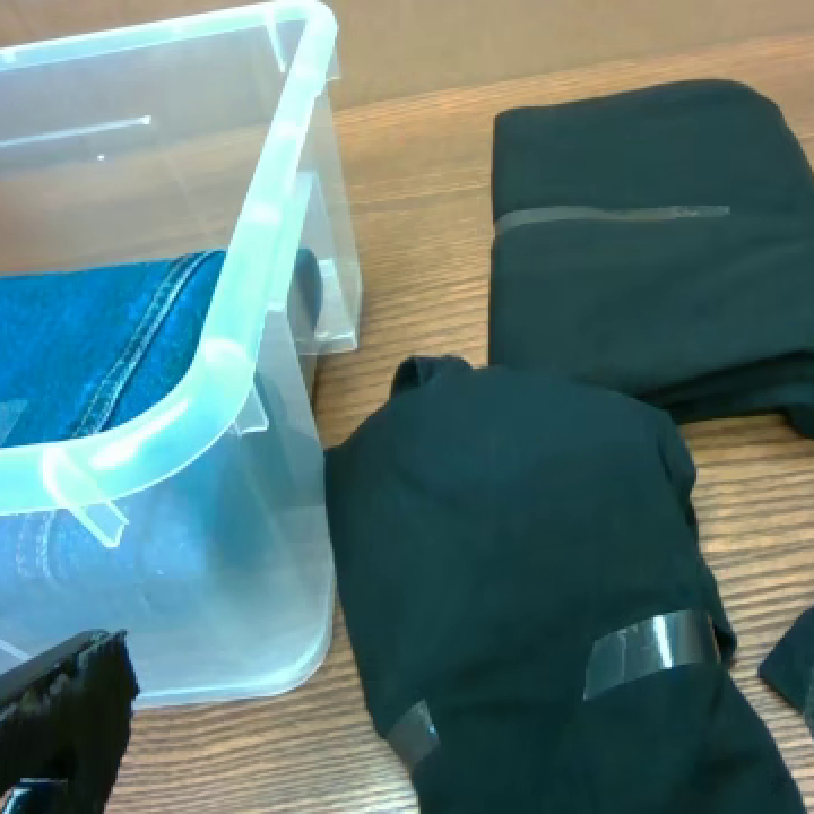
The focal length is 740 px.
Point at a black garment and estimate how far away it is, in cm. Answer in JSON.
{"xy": [514, 532], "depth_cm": 21.2}
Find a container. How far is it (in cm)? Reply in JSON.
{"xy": [148, 127], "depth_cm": 35.2}
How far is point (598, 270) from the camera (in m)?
0.31
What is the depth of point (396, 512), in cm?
23.3
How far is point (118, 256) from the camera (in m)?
0.40
